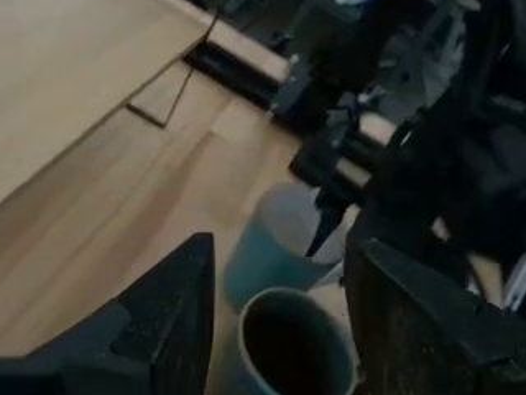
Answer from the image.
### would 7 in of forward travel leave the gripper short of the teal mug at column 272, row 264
yes

